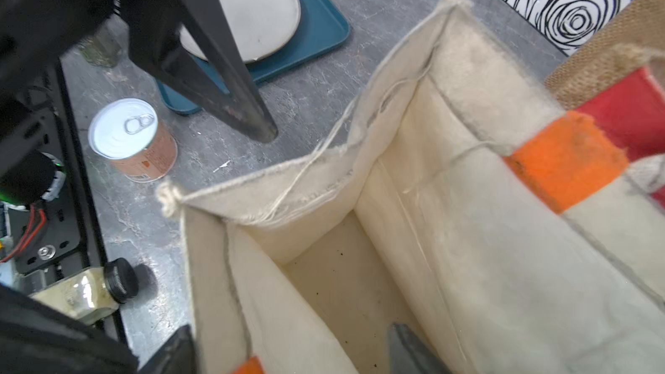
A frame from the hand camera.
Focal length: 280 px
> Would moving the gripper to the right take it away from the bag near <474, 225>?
No
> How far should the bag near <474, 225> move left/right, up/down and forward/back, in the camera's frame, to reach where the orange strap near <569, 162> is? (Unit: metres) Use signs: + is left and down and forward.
(-0.016, -0.030, -0.037)
